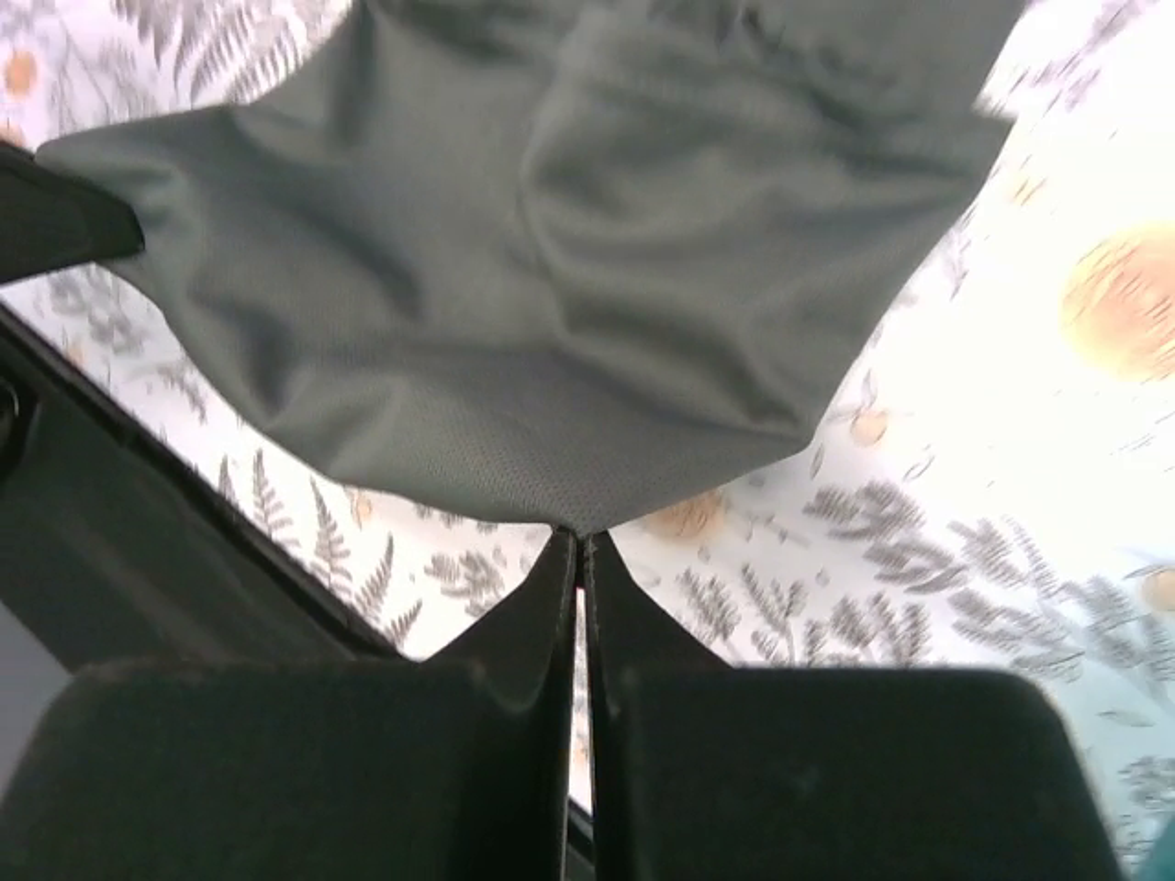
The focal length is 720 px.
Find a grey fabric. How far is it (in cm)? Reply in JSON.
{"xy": [560, 261], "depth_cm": 22.1}
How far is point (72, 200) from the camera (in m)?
0.186
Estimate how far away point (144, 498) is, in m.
0.327
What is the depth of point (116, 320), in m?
0.323
